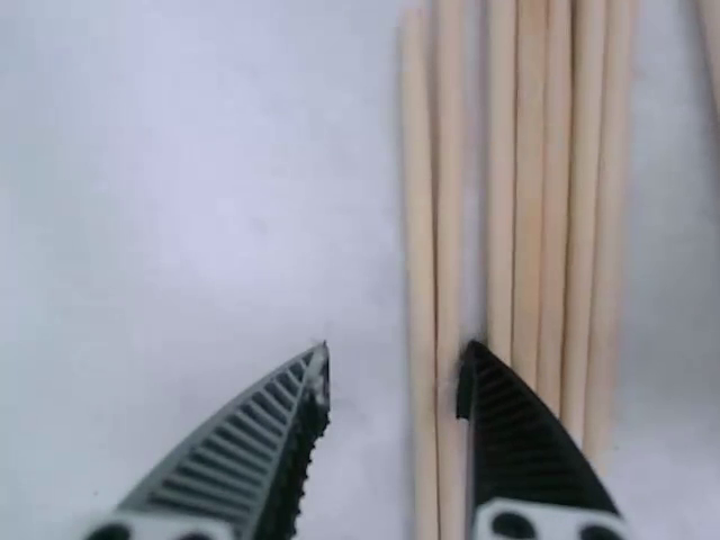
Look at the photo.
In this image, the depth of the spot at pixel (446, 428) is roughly 13.9 cm.
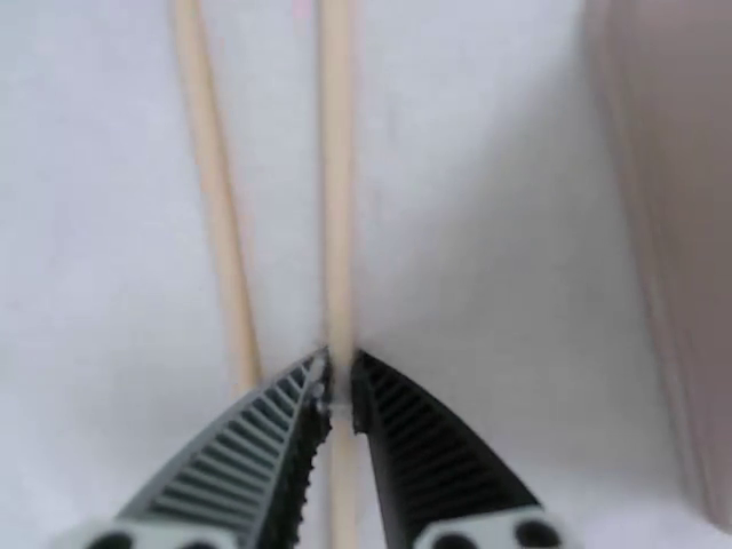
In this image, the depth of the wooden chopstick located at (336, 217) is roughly 12.2 cm.
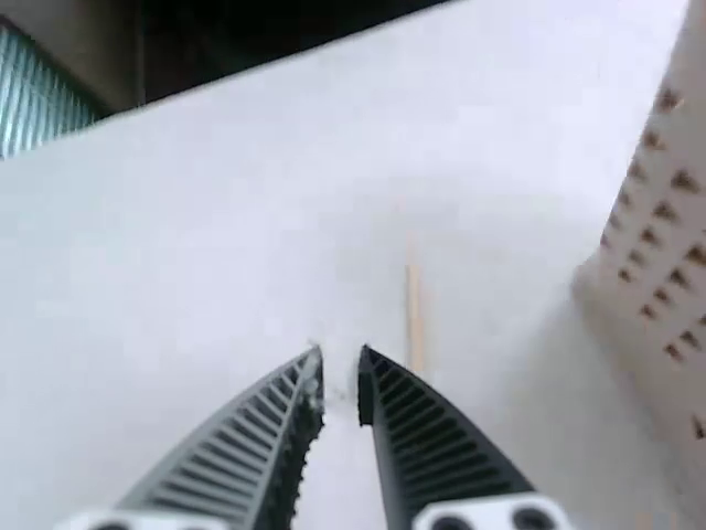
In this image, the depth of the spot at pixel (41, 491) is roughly 27.0 cm.
